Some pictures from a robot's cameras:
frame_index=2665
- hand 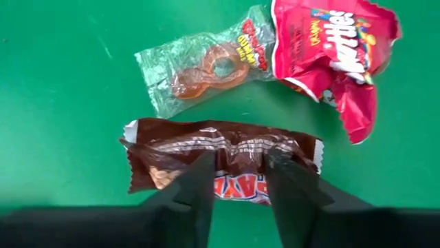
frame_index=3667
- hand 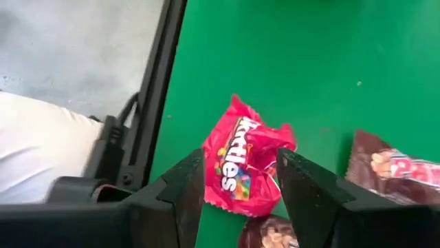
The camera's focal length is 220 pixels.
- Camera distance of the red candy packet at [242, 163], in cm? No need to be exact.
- ~14 centimeters
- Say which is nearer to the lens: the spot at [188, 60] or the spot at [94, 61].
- the spot at [188, 60]
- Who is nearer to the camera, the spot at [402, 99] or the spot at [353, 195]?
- the spot at [353, 195]
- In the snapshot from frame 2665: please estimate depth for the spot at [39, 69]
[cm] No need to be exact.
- ~13 centimeters
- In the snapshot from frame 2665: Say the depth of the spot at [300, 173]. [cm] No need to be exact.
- ~8 centimeters
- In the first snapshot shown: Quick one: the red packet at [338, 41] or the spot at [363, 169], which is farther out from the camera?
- the spot at [363, 169]
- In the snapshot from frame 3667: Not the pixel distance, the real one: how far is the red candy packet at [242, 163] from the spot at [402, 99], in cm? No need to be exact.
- ~14 centimeters
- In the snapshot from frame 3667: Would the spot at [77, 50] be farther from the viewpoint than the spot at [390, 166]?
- yes
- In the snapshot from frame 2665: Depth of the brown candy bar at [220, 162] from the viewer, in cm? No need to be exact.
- ~10 centimeters
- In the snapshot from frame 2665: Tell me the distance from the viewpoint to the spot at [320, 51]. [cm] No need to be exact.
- ~9 centimeters
